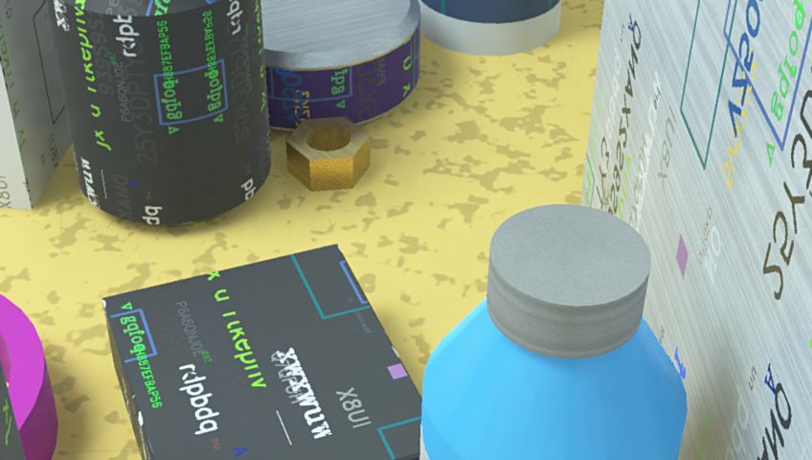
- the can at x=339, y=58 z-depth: 45.9 cm
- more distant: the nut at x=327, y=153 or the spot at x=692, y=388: the nut at x=327, y=153
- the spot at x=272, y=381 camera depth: 33.8 cm
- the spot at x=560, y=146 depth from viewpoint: 47.5 cm
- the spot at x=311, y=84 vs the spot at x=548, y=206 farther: the spot at x=311, y=84
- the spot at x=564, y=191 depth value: 45.3 cm
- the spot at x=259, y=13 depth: 41.3 cm
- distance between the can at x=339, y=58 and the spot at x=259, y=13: 5.2 cm
